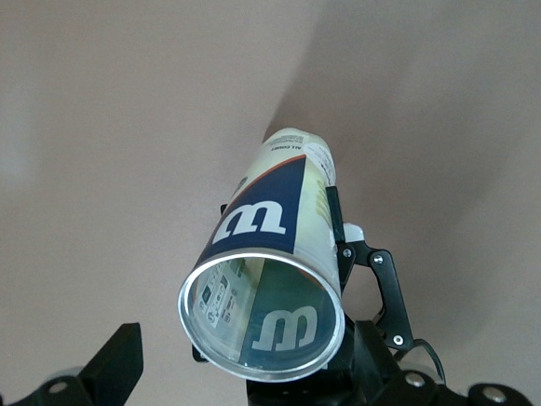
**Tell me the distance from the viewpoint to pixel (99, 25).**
311 mm

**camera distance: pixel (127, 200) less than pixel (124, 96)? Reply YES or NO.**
NO

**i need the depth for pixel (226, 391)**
505 mm

